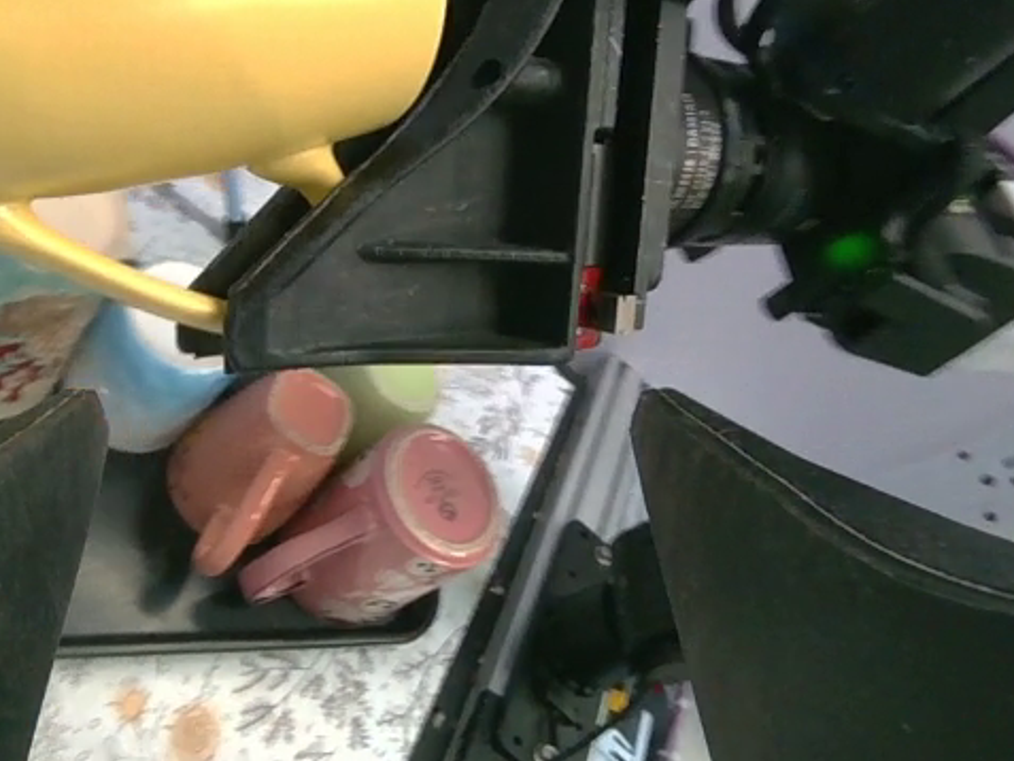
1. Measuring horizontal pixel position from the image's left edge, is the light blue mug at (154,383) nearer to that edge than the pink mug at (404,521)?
Yes
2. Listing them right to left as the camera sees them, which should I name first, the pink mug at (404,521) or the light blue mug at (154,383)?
The pink mug
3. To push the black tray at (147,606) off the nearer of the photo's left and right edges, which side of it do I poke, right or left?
Right
